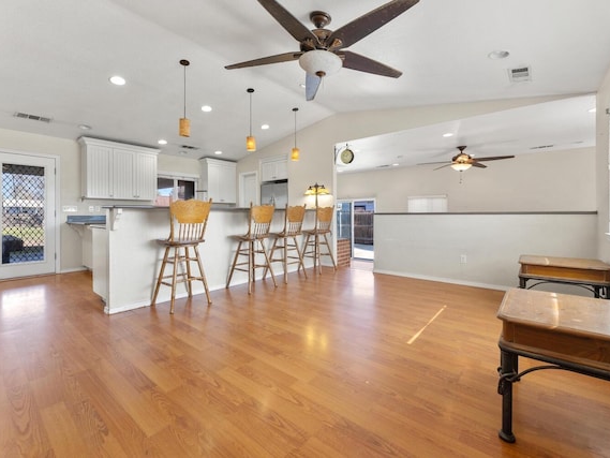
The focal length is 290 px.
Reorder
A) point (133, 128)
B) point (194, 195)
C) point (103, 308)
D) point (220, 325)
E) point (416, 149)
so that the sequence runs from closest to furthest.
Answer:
1. point (220, 325)
2. point (103, 308)
3. point (133, 128)
4. point (416, 149)
5. point (194, 195)

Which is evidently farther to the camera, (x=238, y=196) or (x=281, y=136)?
(x=238, y=196)

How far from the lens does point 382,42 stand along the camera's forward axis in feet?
8.84

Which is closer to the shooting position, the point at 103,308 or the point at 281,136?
the point at 103,308

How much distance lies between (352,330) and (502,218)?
281 centimetres

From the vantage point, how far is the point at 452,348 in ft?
6.72

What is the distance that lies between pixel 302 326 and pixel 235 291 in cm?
145

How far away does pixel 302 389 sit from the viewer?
1.58 meters

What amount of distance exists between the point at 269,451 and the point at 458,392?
1046 mm

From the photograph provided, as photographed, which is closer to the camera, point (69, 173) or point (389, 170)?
point (69, 173)

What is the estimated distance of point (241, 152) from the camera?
22.4 ft

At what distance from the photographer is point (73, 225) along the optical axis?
520 centimetres

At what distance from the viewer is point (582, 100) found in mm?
3289

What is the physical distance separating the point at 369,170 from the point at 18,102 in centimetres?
741

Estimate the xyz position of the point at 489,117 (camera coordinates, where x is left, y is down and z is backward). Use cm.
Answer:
(-258, -156, -392)

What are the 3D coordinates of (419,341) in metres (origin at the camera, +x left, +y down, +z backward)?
(-0.88, 0.86, -2.16)

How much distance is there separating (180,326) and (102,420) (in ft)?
3.77

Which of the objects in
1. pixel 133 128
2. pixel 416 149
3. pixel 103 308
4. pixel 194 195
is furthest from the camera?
pixel 194 195

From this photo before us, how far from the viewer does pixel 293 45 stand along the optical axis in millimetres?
3083

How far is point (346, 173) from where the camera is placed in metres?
9.09

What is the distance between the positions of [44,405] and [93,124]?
469cm

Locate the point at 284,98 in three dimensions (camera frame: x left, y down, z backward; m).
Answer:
(0.32, -2.14, -4.69)

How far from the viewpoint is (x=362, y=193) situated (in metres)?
8.81
